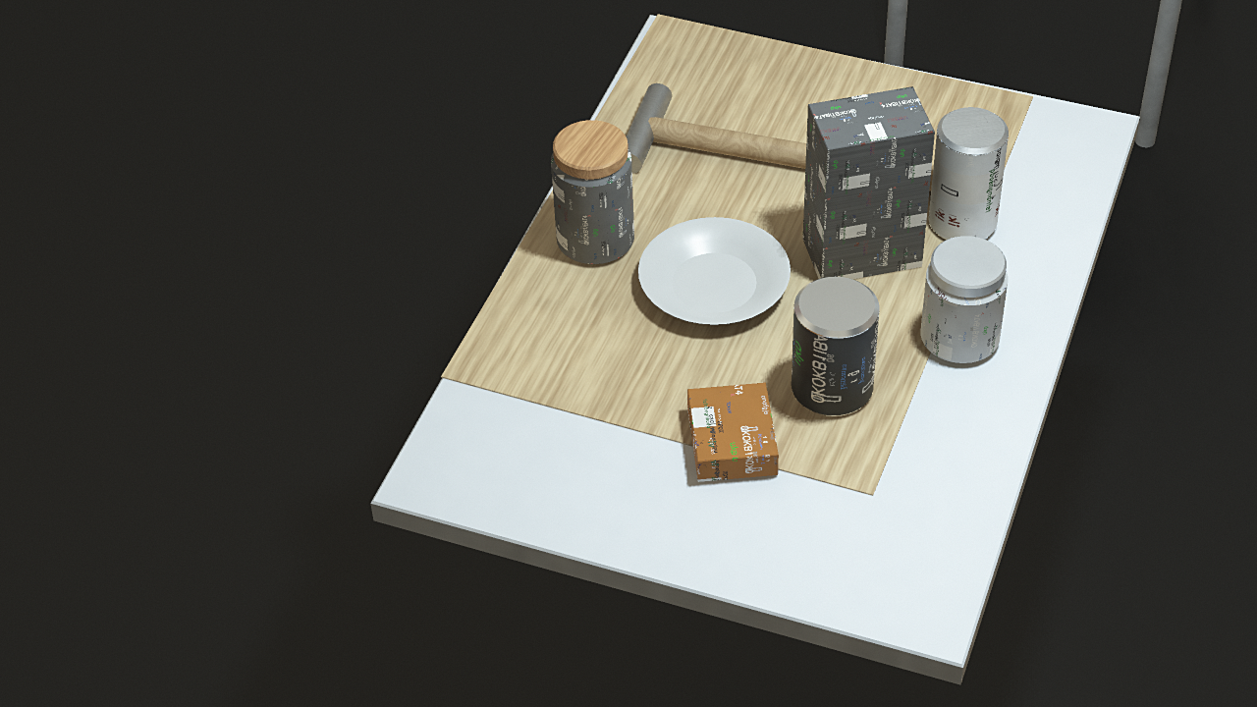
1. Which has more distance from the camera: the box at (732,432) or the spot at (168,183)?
The spot at (168,183)
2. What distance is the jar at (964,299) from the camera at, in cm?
195 cm
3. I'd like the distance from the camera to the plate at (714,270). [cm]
210 cm
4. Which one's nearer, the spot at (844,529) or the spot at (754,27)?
The spot at (844,529)
